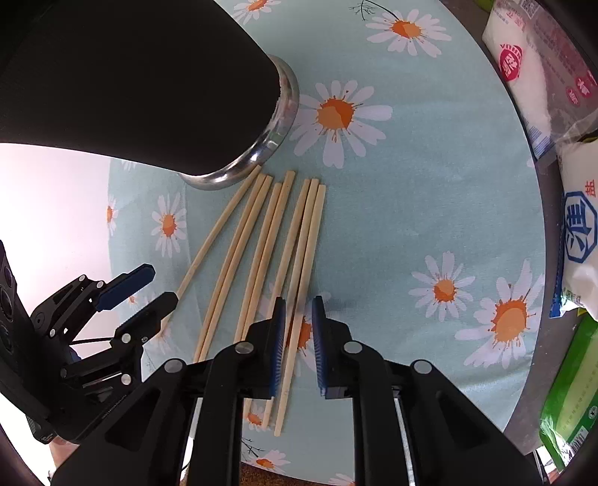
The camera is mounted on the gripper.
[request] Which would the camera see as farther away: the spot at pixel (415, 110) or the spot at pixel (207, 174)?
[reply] the spot at pixel (207, 174)
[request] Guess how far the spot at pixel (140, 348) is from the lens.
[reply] 4.5 in
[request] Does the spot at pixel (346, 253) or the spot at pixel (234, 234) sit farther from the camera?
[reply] the spot at pixel (234, 234)
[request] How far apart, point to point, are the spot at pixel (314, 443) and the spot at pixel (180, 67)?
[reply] 9.9 in
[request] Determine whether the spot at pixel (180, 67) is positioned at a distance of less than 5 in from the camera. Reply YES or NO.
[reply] YES
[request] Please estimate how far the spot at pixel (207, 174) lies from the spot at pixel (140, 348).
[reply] 5.0 in
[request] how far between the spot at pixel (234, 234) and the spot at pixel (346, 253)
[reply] 2.9 in
